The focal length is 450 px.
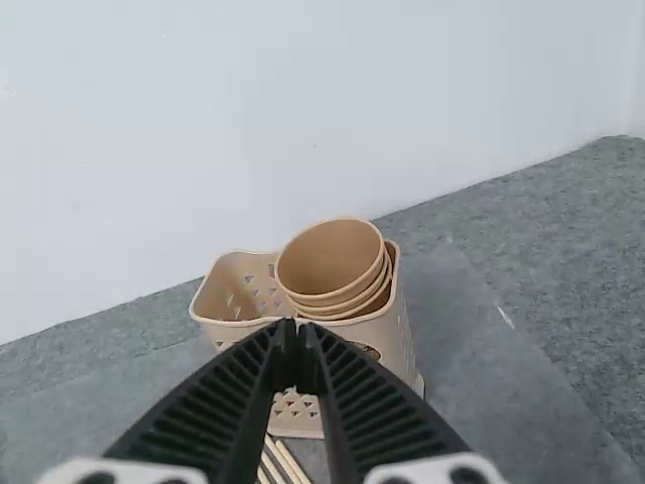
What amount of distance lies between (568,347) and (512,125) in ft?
1.103

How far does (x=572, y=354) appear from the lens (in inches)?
15.64

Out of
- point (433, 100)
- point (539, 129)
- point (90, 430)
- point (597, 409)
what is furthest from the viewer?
point (539, 129)

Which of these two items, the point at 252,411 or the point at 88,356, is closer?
the point at 252,411

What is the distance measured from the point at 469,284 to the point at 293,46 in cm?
32.1

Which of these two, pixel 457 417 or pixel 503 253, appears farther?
pixel 503 253

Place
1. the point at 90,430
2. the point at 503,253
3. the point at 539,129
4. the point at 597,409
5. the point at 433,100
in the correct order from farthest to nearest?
the point at 539,129 → the point at 433,100 → the point at 503,253 → the point at 90,430 → the point at 597,409

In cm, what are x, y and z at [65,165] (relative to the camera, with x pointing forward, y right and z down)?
(51.1, -29.9, -8.6)

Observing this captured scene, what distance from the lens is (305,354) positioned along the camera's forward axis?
0.117m

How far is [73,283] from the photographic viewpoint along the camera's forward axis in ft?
1.942

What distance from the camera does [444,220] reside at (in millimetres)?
578

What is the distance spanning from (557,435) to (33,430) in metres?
0.494

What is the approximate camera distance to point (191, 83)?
1.624 feet

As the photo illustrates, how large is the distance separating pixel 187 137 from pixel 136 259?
0.601 feet

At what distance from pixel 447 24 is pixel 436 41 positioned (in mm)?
21

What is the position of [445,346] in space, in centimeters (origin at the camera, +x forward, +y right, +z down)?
(43.2, 10.8, 9.9)

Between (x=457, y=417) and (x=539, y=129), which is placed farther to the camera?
(x=539, y=129)

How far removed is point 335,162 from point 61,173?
0.319m

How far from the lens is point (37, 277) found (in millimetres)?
576

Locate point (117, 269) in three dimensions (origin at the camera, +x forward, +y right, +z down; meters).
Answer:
(0.597, -0.281, 0.036)

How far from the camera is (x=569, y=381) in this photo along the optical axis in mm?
379

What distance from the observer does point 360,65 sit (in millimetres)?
528

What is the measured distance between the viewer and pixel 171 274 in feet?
2.043
